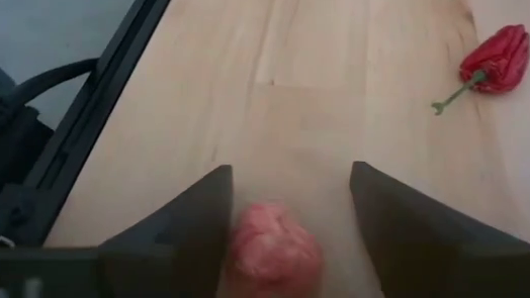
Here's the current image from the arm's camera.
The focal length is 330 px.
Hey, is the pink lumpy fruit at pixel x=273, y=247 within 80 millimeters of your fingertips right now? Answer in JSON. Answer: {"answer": true}
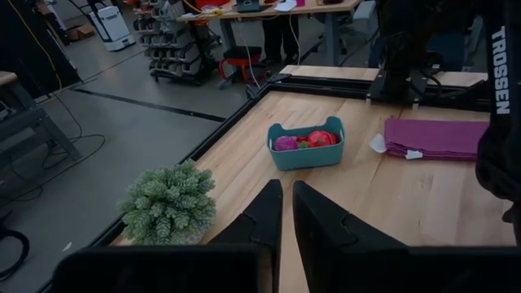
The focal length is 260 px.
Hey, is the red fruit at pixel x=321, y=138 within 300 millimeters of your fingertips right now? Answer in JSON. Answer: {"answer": false}
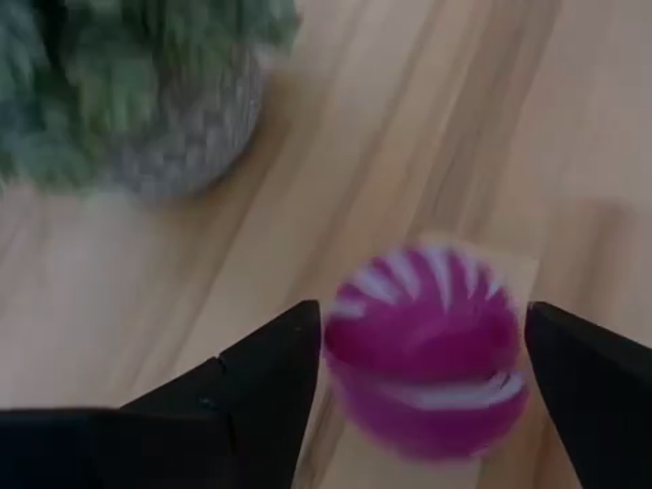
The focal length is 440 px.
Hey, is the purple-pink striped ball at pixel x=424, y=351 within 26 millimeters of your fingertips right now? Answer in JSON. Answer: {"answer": true}
